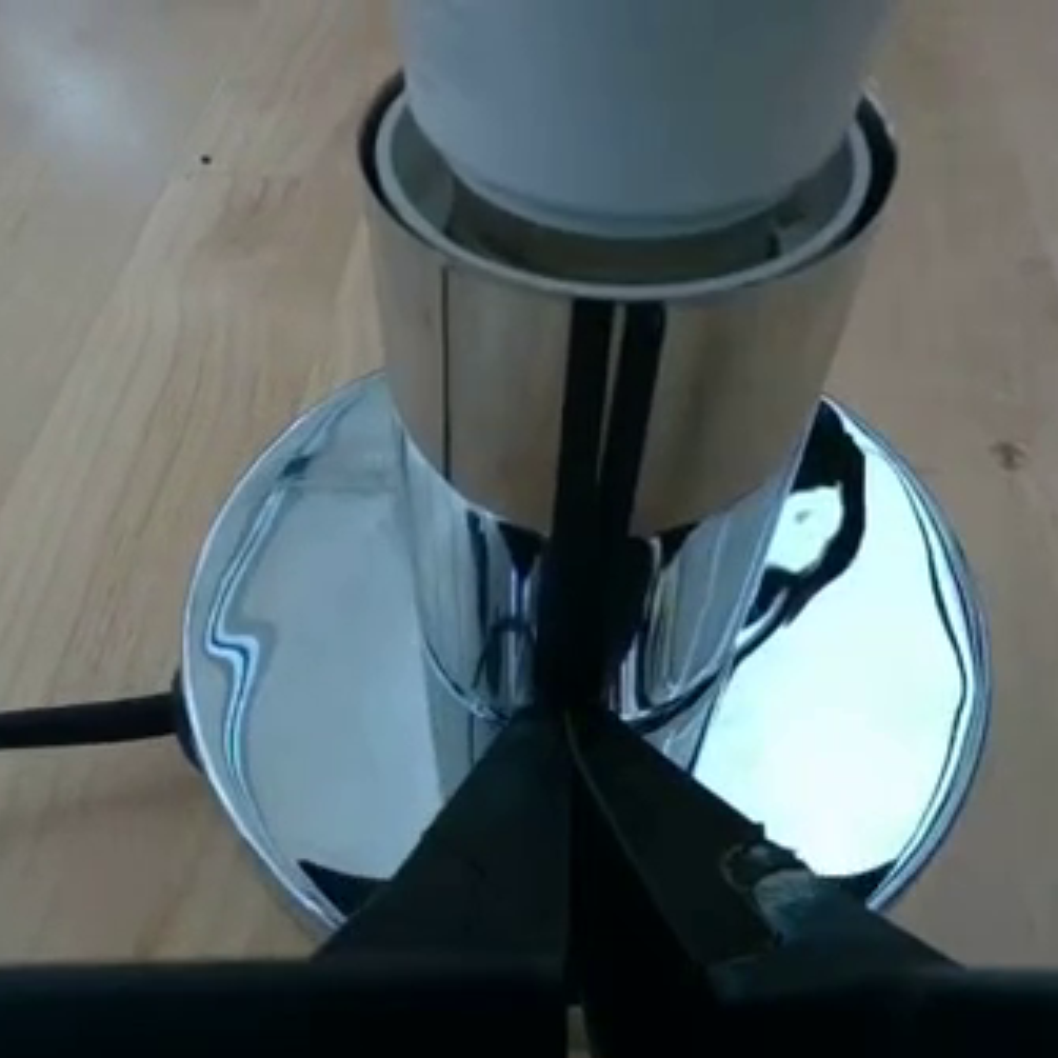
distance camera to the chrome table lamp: 0.079 m
